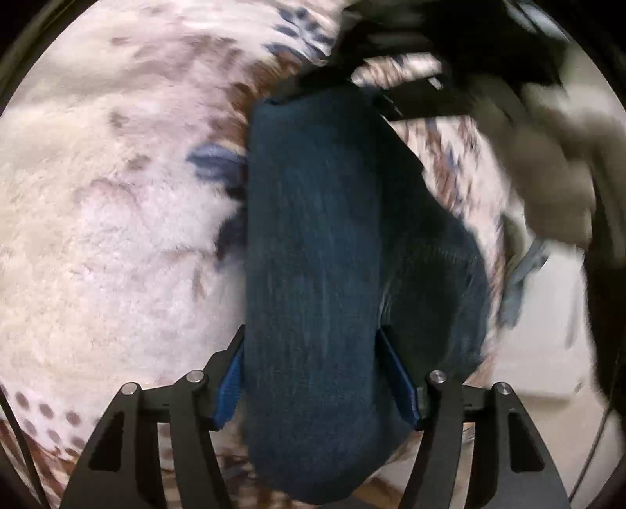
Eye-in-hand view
Checking: how far is the spot at pixel (x=210, y=327) from my camera right now, in metres? Maybe 0.116 metres.
Depth of the spot at pixel (x=383, y=343) from the viewer, in metres? The spot at pixel (x=383, y=343) sits about 0.107 metres away.
which is deeper the spot at pixel (x=225, y=145) or the spot at pixel (x=482, y=181) It's the spot at pixel (x=482, y=181).
Report the depth value at the spot at pixel (x=411, y=136). [metres] 0.238 metres from the camera.
Depth reading at the spot at pixel (x=146, y=318), in metres? Estimated at 0.095 metres.
